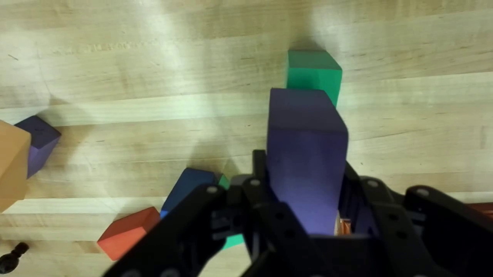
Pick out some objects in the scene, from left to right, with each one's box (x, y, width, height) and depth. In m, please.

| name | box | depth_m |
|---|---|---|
| orange block | [97, 207, 63, 54] | 0.344 |
| green block | [286, 50, 56, 56] | 0.194 |

